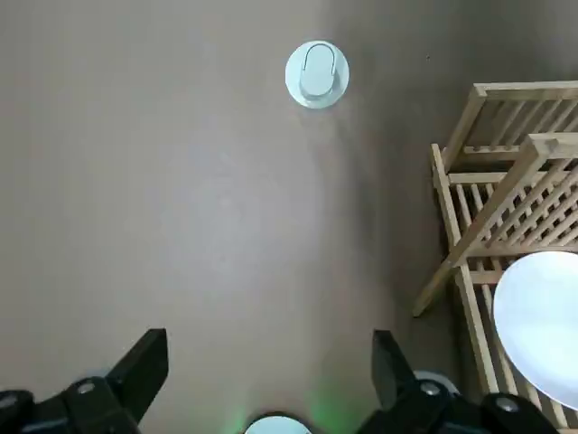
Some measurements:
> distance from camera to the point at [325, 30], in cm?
Approximately 51.4cm.
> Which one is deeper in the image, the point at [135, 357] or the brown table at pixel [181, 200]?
My answer is the brown table at pixel [181, 200].
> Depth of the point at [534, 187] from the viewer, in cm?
Looks like 34.5cm.
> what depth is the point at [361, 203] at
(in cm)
Around 58.3cm.
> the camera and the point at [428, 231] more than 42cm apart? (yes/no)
Yes
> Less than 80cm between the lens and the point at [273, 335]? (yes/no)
Yes
